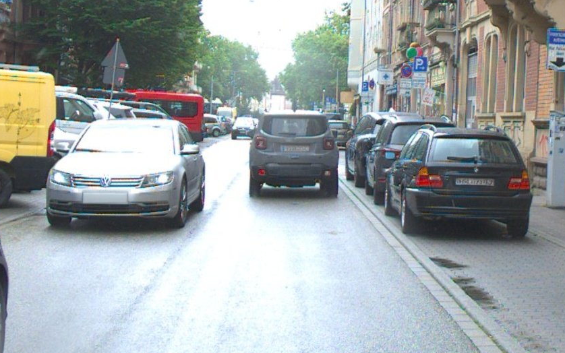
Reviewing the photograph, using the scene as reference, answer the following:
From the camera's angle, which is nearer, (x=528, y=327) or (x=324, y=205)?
(x=528, y=327)

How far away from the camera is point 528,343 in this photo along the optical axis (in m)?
7.51

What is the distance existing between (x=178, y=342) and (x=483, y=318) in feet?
8.23

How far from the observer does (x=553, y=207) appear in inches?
767

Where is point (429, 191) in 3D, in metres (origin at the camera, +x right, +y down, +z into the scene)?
(1.93, 0.19, 14.24)

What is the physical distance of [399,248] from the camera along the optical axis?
514 inches

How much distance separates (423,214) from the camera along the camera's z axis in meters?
14.6

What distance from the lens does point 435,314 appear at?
856cm

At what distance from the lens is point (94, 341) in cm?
752

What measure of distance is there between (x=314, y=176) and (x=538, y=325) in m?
12.9

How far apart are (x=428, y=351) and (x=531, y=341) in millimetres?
776

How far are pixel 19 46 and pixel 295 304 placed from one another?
51500 mm

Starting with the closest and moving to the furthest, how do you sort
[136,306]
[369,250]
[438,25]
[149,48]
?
[136,306], [369,250], [438,25], [149,48]

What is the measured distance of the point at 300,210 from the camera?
1811 centimetres

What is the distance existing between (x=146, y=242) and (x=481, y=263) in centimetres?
420

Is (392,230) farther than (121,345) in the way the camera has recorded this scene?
Yes

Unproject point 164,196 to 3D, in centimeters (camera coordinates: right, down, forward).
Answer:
(-160, 26, 1488)

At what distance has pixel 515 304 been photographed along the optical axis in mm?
8959

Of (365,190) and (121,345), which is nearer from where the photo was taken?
(121,345)

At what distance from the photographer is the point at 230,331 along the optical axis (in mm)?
7928

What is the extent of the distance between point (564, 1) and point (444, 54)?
18.5m

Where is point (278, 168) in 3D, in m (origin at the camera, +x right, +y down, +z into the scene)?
(-0.07, -0.14, 20.89)

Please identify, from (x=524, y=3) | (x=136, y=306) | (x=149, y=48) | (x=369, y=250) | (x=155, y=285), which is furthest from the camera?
(x=149, y=48)
